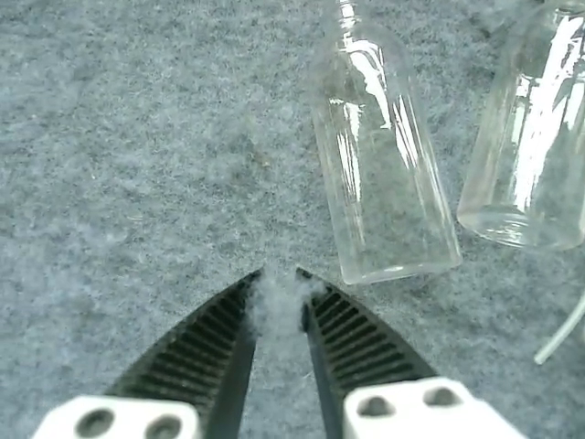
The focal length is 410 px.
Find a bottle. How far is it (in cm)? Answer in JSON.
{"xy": [390, 215], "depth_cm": 17.3}
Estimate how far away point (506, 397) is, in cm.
15.9
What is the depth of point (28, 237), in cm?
17.2
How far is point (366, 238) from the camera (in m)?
0.171
